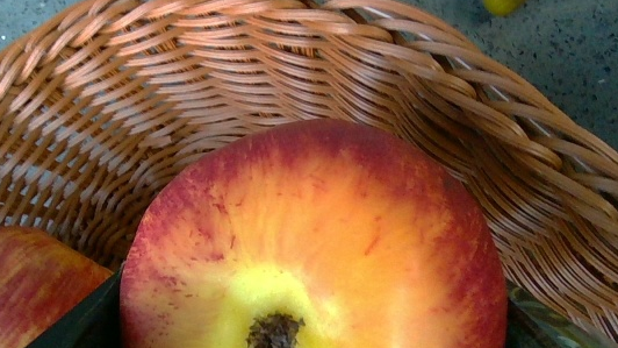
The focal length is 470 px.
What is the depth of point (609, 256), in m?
0.104
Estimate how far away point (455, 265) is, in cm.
6.8
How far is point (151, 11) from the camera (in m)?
0.147
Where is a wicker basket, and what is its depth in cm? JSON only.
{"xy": [63, 135], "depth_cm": 17.7}
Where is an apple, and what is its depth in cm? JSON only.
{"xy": [315, 303], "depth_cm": 6.9}
